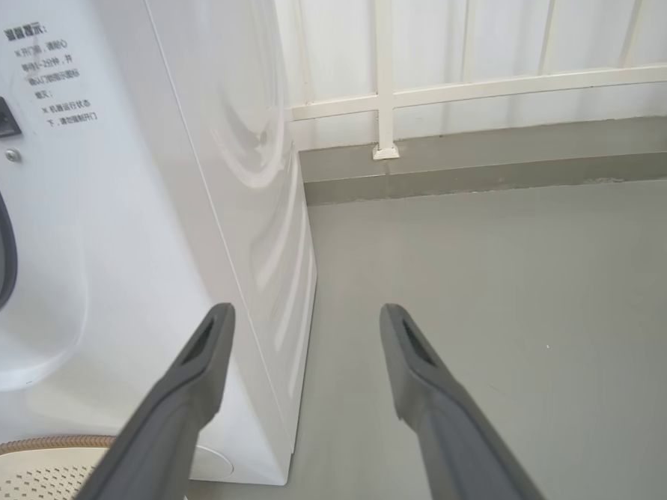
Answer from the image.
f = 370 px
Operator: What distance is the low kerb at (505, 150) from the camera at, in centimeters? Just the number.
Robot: 98.3
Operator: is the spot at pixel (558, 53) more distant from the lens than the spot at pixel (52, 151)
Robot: Yes
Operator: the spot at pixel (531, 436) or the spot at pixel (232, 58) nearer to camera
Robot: spot at pixel (232, 58)
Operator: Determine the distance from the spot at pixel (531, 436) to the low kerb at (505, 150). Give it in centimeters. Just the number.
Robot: 73.1
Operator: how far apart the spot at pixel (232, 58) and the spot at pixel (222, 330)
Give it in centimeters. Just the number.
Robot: 29.5
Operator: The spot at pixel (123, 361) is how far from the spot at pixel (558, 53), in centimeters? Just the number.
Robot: 112.5
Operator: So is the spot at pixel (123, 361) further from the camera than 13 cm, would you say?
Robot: Yes
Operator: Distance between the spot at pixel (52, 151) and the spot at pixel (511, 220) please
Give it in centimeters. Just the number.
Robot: 84.9
